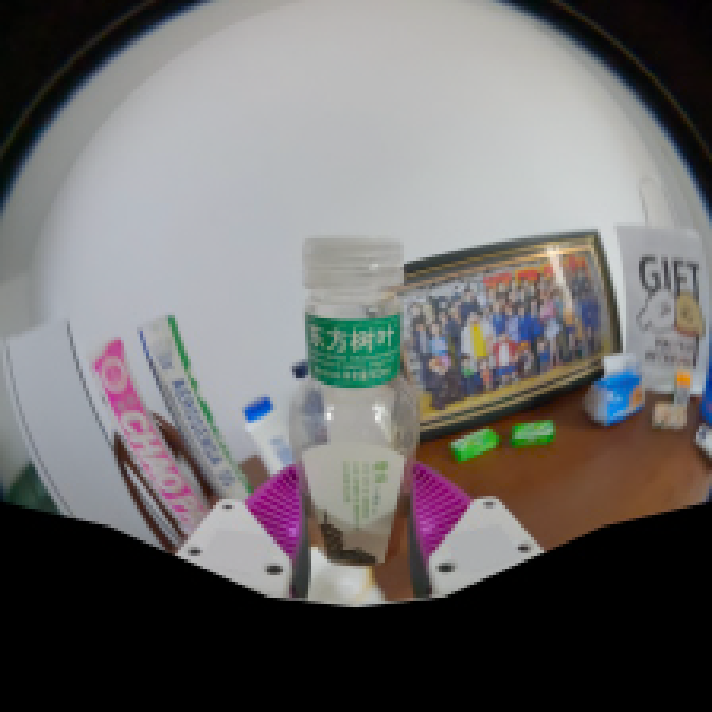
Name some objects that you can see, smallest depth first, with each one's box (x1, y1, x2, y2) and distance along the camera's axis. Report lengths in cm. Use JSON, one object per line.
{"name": "green and white box", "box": [140, 315, 251, 499], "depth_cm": 32.8}
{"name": "green small packet", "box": [512, 420, 556, 448], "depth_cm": 40.4}
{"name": "white bottle with blue cap", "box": [245, 397, 292, 477], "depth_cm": 43.0}
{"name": "green small packet", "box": [451, 429, 499, 461], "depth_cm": 43.6}
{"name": "framed group photo", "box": [400, 232, 620, 439], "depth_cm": 49.8}

